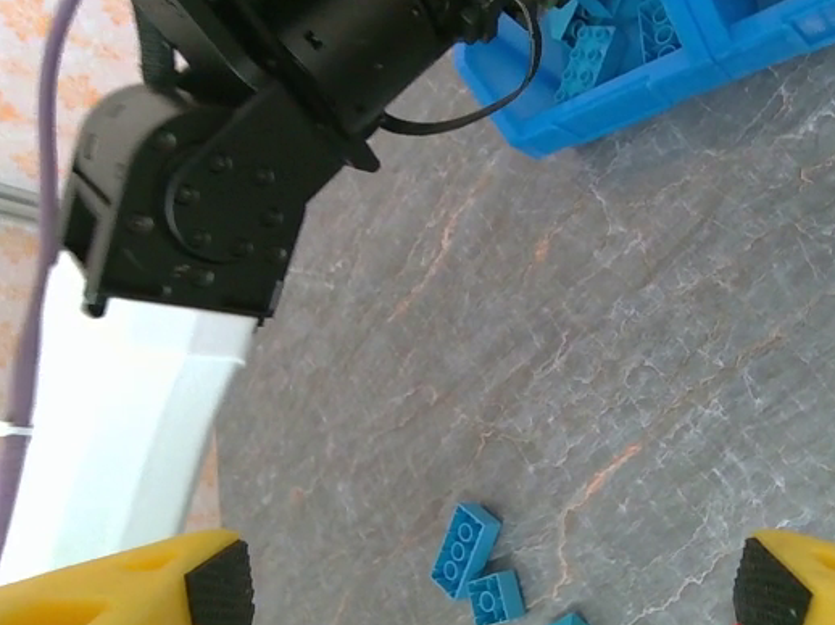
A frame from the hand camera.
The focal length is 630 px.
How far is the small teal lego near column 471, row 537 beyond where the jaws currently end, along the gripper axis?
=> 27.5 centimeters
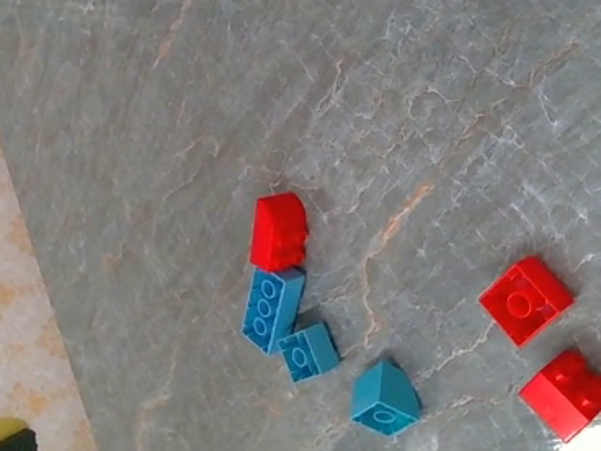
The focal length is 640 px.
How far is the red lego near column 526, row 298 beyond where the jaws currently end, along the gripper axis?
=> 19.4 centimeters
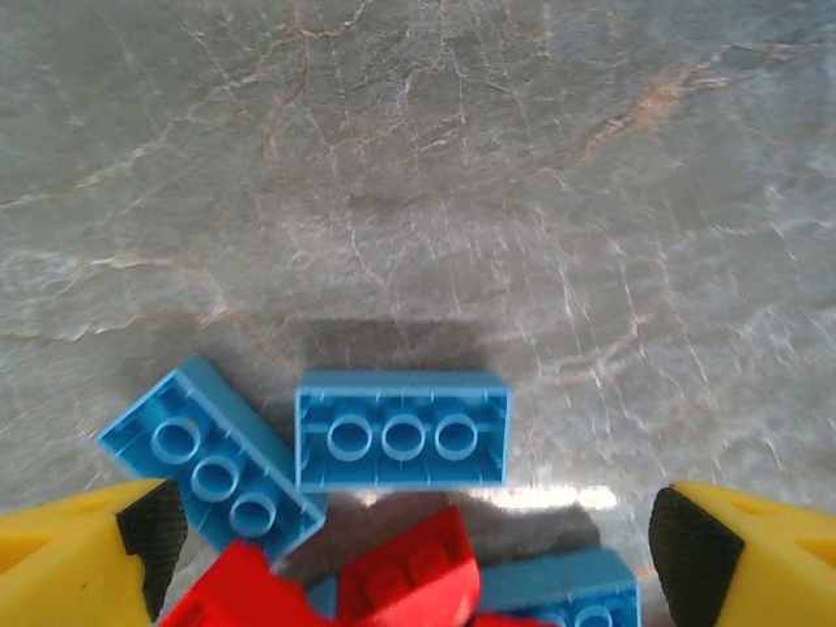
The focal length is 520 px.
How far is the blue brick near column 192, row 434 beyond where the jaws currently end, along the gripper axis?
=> 4.8 centimeters
